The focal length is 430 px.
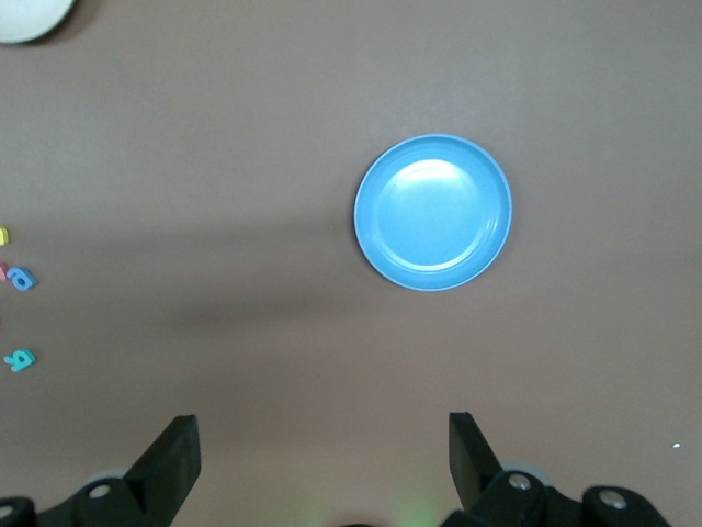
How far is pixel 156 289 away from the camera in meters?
0.58

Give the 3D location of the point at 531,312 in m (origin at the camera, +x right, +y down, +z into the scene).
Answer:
(0.244, 0.065, 0.580)

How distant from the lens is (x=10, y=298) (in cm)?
58.9

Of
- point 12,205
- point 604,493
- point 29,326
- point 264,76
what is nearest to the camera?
point 604,493

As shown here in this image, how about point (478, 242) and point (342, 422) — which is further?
point (342, 422)

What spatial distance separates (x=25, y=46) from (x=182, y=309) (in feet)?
1.22

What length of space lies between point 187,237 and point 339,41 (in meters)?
0.32

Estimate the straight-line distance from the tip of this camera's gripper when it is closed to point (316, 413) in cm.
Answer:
48.7

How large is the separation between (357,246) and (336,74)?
8.46 inches

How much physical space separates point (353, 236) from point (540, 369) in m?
0.33

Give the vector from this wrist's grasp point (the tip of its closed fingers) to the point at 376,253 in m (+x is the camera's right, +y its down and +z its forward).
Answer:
(0.041, -0.075, 0.385)

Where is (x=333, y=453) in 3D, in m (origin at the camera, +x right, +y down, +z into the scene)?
(-0.030, 0.284, 0.637)

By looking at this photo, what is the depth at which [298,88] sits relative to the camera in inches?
20.44

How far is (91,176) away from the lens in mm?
548

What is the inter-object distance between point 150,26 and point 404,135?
33.2cm

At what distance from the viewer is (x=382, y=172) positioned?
1.731 feet

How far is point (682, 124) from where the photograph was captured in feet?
1.71

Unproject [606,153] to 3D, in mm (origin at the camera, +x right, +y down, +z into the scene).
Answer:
(318, -141, 530)

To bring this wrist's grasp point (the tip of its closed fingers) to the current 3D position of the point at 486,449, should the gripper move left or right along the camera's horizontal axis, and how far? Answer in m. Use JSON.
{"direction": "right", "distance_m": 0.049}

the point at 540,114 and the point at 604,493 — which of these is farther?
the point at 540,114

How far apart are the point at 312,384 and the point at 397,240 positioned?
0.24 metres

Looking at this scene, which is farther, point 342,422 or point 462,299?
point 342,422

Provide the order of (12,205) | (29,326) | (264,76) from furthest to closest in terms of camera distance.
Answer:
(29,326) > (12,205) > (264,76)

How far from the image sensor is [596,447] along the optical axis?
627 millimetres

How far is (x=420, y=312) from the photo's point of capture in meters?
0.58

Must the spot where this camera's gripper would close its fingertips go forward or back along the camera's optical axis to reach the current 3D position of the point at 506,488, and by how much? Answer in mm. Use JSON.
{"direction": "back", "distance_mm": 62}

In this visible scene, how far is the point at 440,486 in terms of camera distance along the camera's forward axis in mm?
648
